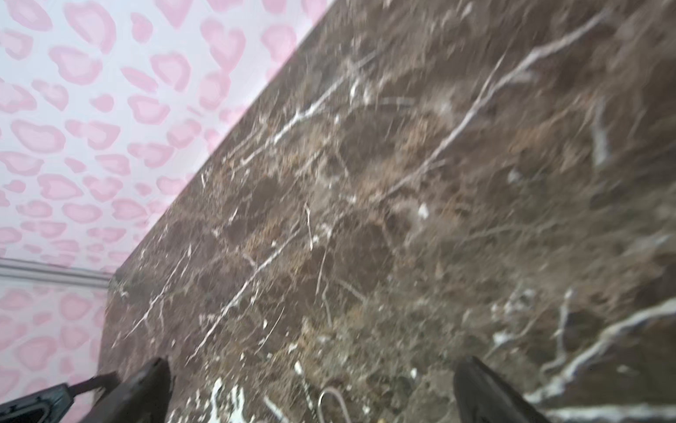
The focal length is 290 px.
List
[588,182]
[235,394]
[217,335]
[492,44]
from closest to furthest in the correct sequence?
[588,182] < [492,44] < [235,394] < [217,335]

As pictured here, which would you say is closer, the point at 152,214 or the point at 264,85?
the point at 264,85

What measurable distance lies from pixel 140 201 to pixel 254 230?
1.352 ft

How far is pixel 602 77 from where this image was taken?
8.29 inches

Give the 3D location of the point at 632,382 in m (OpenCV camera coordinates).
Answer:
(0.151, 0.082, 0.168)

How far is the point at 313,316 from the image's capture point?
30.3cm

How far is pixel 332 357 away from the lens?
277 millimetres

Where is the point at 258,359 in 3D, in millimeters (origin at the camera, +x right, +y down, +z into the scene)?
(-93, 159, 334)

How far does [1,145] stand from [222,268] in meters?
0.451

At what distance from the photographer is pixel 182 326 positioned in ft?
1.496

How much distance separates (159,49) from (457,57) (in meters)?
0.430

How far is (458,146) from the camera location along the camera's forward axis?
258 millimetres

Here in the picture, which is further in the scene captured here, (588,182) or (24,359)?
(24,359)

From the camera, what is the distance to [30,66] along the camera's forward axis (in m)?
0.391

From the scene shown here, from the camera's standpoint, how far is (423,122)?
28.4 cm

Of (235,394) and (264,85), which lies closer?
(235,394)

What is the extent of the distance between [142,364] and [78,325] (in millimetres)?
376

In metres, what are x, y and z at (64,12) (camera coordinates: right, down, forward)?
(-0.374, -0.255, 0.363)

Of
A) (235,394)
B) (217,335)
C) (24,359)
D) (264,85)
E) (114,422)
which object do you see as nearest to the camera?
(114,422)

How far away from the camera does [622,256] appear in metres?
0.183

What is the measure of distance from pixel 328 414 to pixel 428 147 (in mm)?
241

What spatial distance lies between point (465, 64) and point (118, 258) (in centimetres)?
90.2

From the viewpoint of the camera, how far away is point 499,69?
254 millimetres
